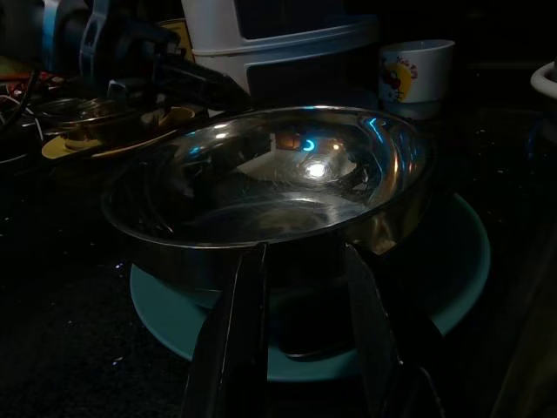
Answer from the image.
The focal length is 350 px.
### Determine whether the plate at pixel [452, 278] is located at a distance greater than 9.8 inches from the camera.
Nope.

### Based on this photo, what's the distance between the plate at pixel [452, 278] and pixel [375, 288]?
4.5 inches.

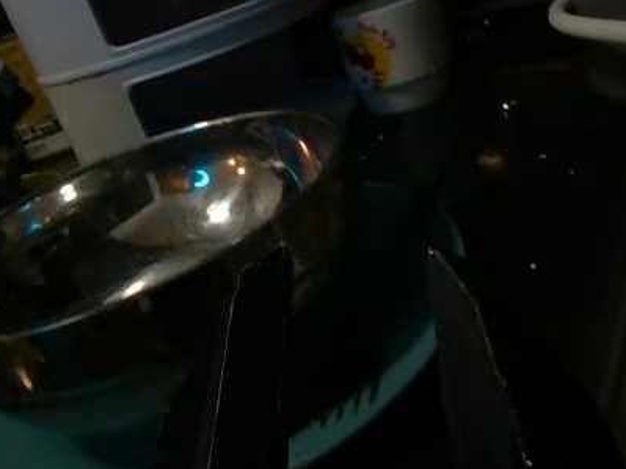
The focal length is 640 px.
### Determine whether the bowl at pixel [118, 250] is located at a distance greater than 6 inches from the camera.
Yep.

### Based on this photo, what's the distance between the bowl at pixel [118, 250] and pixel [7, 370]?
4.0 inches.

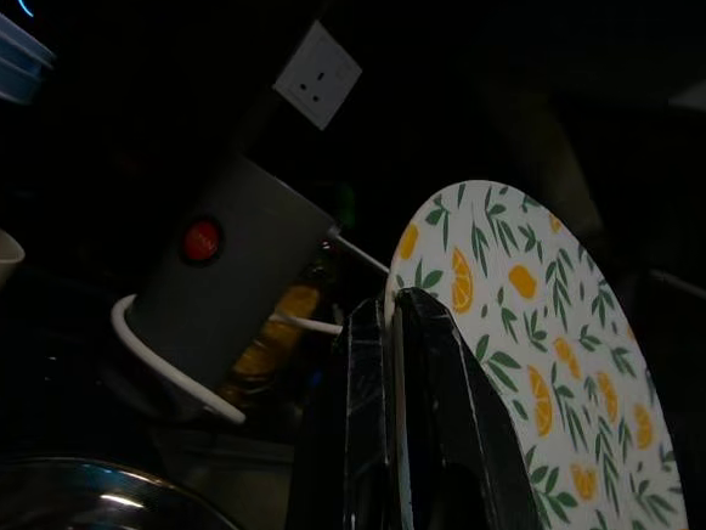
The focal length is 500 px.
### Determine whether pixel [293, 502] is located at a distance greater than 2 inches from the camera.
Yep.

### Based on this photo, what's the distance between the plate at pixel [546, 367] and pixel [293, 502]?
5.5 inches.

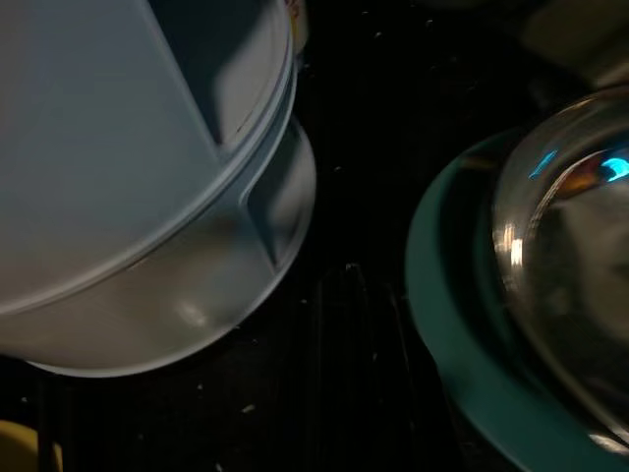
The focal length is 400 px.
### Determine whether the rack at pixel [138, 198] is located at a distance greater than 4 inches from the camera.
Yep.

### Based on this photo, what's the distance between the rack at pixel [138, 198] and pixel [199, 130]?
1.1 inches.

